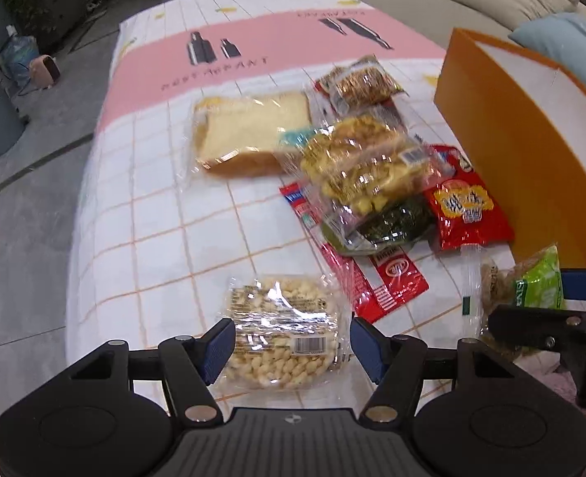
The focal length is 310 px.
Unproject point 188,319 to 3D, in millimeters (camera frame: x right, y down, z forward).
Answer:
(-78, 60, 214)

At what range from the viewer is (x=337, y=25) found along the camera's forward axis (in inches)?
19.72

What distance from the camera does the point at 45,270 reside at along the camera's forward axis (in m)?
0.682

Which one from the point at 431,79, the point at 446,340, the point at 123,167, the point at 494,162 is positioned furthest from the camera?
the point at 431,79

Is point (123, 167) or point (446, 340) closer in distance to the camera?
point (446, 340)

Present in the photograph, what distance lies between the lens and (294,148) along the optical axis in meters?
0.237

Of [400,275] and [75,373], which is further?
[400,275]

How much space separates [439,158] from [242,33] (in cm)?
44.7

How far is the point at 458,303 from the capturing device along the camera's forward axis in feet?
0.705

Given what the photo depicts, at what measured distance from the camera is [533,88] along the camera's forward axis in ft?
1.047

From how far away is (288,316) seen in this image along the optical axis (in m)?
0.191

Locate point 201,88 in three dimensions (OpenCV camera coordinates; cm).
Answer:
(-12.5, -20.6, 37.3)

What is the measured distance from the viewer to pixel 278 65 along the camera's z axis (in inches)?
15.86

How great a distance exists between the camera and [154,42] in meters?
0.502

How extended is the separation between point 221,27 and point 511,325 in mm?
667

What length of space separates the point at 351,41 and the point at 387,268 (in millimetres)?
437

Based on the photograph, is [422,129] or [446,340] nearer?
[446,340]

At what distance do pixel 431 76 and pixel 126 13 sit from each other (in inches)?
127.05

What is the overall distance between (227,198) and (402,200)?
5.90 inches

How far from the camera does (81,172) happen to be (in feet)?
2.880

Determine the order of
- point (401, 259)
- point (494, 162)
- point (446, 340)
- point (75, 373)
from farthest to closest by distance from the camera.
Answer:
1. point (494, 162)
2. point (401, 259)
3. point (446, 340)
4. point (75, 373)

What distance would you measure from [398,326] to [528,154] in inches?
7.29

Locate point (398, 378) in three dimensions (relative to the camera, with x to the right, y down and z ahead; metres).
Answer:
(0.028, 0.037, 0.073)
